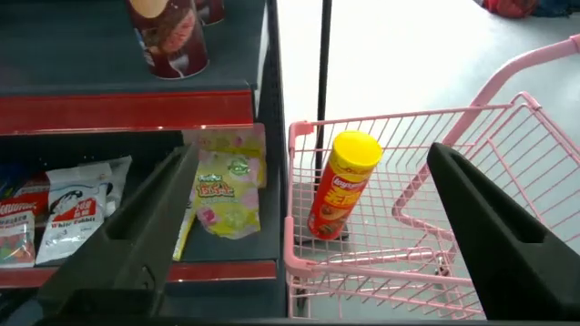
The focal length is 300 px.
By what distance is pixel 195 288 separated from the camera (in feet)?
3.130

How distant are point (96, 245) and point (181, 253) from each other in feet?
2.015

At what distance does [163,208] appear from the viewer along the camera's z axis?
8.9cm

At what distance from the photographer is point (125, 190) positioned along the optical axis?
74.9 cm

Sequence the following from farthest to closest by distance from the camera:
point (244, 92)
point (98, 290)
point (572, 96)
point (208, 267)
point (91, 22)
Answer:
point (572, 96), point (208, 267), point (91, 22), point (244, 92), point (98, 290)

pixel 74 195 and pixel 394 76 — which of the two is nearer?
pixel 74 195

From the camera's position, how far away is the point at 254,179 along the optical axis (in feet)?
1.815

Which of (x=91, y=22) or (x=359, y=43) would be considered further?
(x=359, y=43)

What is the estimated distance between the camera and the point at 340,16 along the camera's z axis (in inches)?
103.19

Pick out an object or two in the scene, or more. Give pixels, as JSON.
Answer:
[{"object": "pink wire cart", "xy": [408, 117]}]

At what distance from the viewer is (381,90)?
2.011 m

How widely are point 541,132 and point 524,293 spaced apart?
2.098 metres

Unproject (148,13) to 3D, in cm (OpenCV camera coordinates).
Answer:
(-13.1, -13.9, 27.4)

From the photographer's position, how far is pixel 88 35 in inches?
16.53

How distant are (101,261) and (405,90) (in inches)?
85.52

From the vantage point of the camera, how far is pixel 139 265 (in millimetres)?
75

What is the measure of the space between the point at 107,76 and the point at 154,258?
1.047 feet

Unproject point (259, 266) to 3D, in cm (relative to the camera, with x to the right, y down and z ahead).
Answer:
(-6.5, 22.0, 63.0)
